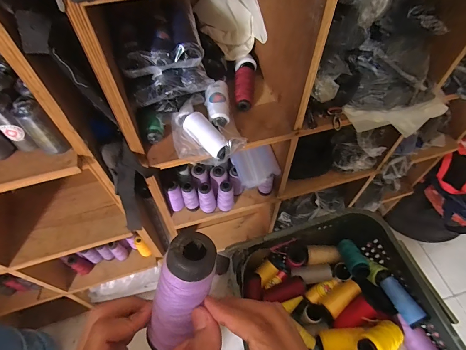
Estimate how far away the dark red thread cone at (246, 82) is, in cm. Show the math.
Edge pixels: (246, 55), (244, 111)
Real size ≈ 13.3 cm
Size in the image = sqrt((246 - 244)^2 + (111 - 55)^2) = 56 px
Focal length ≈ 280 px
Depth = focal length * real size / size in the image = 280 * 13.3 / 56 = 66.5 cm
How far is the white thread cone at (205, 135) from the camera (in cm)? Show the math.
Edge pixels: (186, 116), (226, 156)
Real size ≈ 11.3 cm
Size in the image = sqrt((226 - 186)^2 + (156 - 116)^2) = 57 px
Depth = focal length * real size / size in the image = 280 * 11.3 / 57 = 55.5 cm
